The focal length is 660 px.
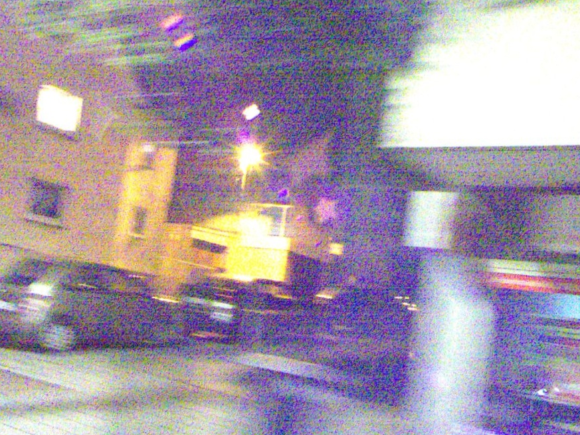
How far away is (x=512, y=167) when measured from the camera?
257 inches

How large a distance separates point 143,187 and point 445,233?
1780 centimetres

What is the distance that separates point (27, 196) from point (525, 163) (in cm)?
1662

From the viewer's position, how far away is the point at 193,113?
3200mm

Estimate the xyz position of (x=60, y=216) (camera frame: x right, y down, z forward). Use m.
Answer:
(-6.88, 0.05, 20.75)

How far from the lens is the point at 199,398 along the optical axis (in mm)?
8344

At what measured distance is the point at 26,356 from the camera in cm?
1007

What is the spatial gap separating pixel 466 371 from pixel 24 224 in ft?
52.0

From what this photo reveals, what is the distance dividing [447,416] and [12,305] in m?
7.20

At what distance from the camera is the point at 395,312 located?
7.31 ft

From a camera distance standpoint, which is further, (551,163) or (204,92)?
(551,163)

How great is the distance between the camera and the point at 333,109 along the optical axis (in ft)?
10.2

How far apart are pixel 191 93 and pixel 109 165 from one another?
64.0ft

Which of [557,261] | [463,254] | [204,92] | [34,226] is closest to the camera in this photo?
[204,92]

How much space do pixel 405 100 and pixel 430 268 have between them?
607 inches

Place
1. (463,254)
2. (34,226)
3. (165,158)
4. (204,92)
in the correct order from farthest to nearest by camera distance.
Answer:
(165,158) → (34,226) → (463,254) → (204,92)

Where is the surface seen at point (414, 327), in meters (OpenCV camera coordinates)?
(3.03, 2.55, 15.51)

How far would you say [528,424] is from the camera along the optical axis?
9.48 m

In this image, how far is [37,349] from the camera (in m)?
11.1

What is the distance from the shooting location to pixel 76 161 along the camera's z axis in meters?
21.1

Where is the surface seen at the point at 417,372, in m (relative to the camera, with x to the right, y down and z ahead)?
(3.13, 3.65, 15.58)

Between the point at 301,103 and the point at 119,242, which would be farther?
the point at 119,242

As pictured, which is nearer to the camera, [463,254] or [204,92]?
[204,92]
